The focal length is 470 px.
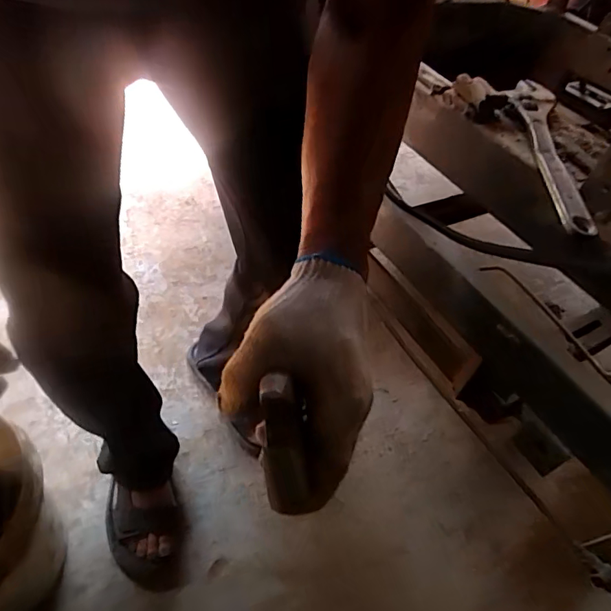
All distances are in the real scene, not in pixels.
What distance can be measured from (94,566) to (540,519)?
76.9cm

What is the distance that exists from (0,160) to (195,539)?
2.136ft

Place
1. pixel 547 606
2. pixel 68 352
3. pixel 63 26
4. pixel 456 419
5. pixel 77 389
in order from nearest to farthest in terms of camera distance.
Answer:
1. pixel 63 26
2. pixel 68 352
3. pixel 77 389
4. pixel 547 606
5. pixel 456 419

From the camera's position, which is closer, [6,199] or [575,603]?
[6,199]

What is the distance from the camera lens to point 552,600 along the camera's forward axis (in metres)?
0.78

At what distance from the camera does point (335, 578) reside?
80.2 centimetres

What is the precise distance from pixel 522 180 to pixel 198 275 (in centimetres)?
81.4

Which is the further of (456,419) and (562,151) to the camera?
(456,419)

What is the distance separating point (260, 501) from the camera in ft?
2.83

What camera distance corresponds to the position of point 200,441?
0.91 meters

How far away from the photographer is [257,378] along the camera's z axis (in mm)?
278

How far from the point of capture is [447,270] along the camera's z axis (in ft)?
2.24

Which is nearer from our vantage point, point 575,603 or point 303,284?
point 303,284

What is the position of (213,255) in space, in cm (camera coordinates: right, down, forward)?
(-25.1, -13.8, 128.4)

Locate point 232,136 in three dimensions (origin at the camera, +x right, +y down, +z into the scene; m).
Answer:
(-0.080, -0.183, 0.509)

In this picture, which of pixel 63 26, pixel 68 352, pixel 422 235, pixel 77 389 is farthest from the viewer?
pixel 422 235

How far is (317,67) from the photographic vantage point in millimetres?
361

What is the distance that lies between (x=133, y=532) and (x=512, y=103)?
0.82m

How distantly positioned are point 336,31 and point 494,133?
1.001 ft

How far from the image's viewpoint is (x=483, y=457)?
37.60 inches

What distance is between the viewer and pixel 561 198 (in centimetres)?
49.0

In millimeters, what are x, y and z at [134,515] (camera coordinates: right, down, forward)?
(-275, 337, 758)

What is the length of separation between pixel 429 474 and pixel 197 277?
711 millimetres
